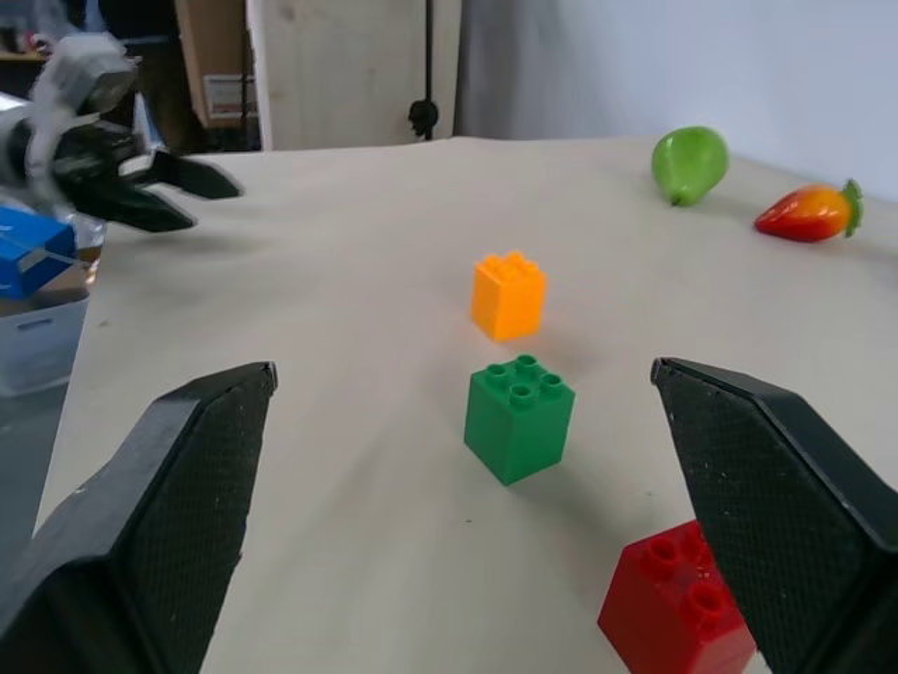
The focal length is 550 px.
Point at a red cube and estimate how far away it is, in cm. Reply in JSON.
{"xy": [671, 618], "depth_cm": 14.8}
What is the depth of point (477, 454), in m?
0.248
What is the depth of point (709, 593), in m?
0.148
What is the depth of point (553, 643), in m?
0.175
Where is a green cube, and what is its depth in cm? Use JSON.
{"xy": [519, 403], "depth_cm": 21.9}
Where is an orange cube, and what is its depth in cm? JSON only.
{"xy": [510, 287], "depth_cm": 31.3}
